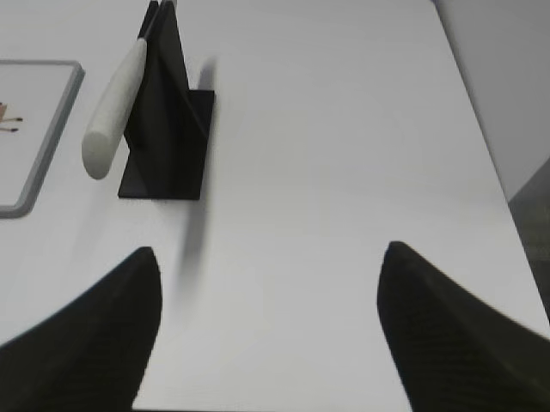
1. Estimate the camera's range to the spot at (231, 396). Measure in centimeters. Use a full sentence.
The camera sees the spot at (231, 396) at a depth of 31.8 cm.
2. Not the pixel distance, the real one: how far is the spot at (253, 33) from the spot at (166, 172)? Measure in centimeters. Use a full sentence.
The direct distance between the spot at (253, 33) and the spot at (166, 172) works out to 26.4 cm.
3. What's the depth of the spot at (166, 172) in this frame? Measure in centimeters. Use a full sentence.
From the viewpoint of this photo, the spot at (166, 172) is 40.4 cm away.
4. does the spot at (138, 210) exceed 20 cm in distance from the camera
yes
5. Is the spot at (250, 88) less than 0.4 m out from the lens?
no
